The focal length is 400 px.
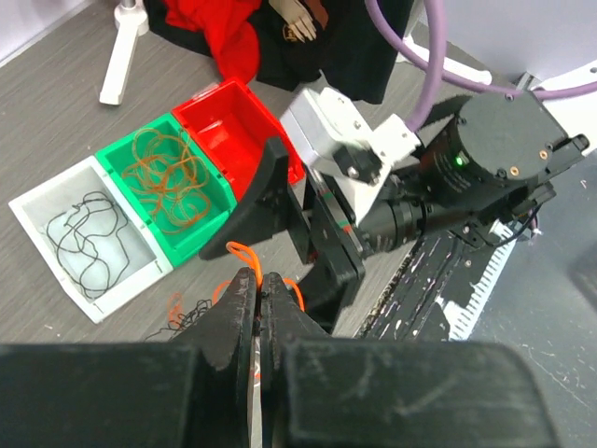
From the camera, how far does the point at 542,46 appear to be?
789 millimetres

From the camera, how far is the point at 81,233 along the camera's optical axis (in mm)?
545

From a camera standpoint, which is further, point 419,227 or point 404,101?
point 404,101

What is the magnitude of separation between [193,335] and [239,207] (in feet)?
0.765

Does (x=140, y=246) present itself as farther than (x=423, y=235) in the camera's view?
Yes

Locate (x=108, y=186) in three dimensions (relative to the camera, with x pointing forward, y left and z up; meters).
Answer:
(0.505, 0.248, 0.049)

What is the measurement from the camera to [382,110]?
29.06 inches

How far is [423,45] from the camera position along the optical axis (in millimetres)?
817

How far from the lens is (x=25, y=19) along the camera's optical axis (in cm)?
62.3

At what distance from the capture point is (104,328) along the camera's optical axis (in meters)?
0.515

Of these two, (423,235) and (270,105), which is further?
(270,105)

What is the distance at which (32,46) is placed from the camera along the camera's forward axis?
0.638 meters

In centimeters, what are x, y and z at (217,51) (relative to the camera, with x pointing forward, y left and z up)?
(65.7, 13.4, 28.5)

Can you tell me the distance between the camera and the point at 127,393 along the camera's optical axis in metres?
0.031

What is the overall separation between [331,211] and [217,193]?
0.344 m

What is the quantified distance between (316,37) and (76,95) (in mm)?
403

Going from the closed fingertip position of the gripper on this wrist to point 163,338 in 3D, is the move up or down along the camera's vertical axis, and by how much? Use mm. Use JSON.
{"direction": "down", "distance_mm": 135}

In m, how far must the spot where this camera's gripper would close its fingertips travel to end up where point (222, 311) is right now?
0.051

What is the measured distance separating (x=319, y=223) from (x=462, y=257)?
480mm

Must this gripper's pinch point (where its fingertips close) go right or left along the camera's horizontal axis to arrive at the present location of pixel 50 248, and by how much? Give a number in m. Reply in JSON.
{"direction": "left", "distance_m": 0.296}

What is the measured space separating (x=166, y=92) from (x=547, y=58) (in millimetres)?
707

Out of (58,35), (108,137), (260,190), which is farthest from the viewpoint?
(58,35)

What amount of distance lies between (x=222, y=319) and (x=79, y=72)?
70.4 cm

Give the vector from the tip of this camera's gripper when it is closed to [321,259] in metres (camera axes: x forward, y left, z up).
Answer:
(0.088, -0.029, -0.002)

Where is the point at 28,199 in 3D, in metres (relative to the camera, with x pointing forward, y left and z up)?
(0.477, 0.341, 0.031)

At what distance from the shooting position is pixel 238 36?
2.268ft

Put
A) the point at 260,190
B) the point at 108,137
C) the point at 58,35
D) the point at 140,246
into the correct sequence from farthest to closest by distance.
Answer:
the point at 58,35 → the point at 108,137 → the point at 140,246 → the point at 260,190
